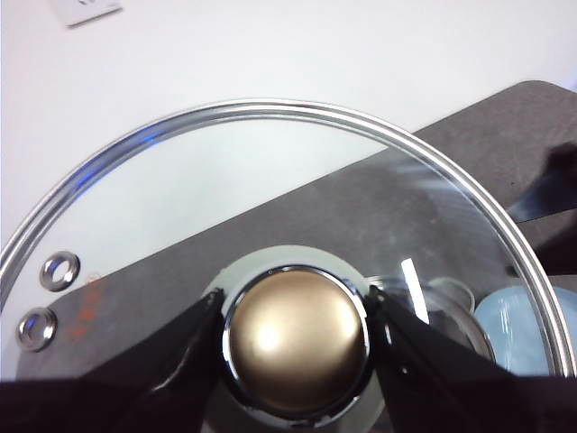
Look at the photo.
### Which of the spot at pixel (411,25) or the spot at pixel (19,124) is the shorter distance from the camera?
The spot at pixel (19,124).

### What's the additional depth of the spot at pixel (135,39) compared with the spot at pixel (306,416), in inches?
About 22 inches.

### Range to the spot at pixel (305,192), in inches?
About 31 inches.

